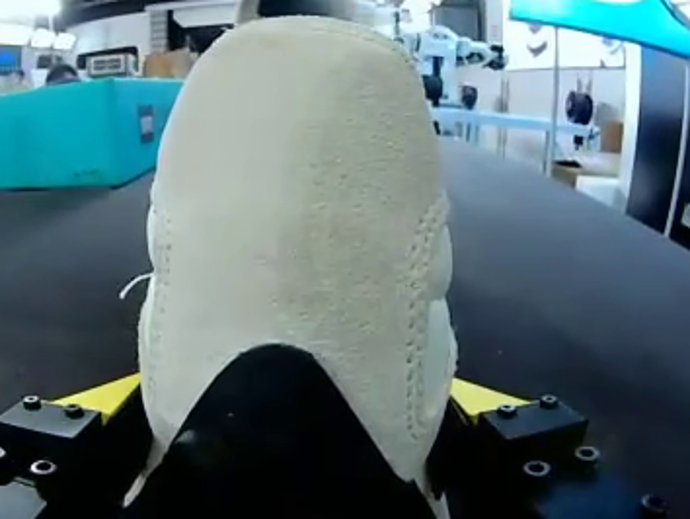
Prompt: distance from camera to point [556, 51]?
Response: By my estimate, point [556, 51] is 51.1 inches from the camera.

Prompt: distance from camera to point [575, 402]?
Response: By my estimate, point [575, 402] is 6.0 inches from the camera.

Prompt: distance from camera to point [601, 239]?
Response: By my estimate, point [601, 239] is 14.0 inches from the camera.

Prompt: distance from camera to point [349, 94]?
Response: By my estimate, point [349, 94] is 3.1 inches from the camera.

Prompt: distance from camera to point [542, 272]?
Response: By my estimate, point [542, 272] is 11.1 inches from the camera.

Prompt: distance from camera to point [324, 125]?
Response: By my estimate, point [324, 125] is 3.1 inches from the camera.

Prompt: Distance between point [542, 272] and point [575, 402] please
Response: The distance separating point [542, 272] and point [575, 402] is roughly 5.7 inches.

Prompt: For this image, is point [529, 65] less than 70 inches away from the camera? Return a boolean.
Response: false

